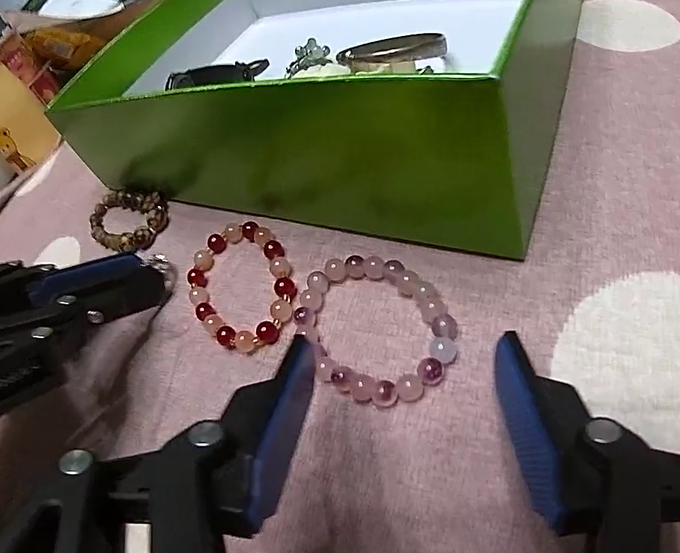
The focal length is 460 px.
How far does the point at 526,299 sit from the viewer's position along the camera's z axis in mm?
139

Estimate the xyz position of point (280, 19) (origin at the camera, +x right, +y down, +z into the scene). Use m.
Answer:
(-0.056, -0.209, 0.339)

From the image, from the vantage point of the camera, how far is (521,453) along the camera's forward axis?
92 mm

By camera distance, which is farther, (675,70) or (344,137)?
(675,70)

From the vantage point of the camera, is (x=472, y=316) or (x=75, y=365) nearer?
(x=472, y=316)

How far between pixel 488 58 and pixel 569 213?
0.360 feet

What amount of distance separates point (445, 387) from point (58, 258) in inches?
10.28

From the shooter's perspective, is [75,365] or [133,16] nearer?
[75,365]

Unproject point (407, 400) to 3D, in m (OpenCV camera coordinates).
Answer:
(0.019, 0.038, 0.135)

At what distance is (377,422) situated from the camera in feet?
0.449

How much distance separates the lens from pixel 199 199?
0.737 ft

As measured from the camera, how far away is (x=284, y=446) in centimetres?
9.4

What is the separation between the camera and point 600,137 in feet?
0.524

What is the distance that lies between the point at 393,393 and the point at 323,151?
7.7 centimetres

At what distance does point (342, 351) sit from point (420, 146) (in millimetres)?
73

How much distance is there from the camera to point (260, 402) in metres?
0.095

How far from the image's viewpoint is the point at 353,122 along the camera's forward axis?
0.122 m

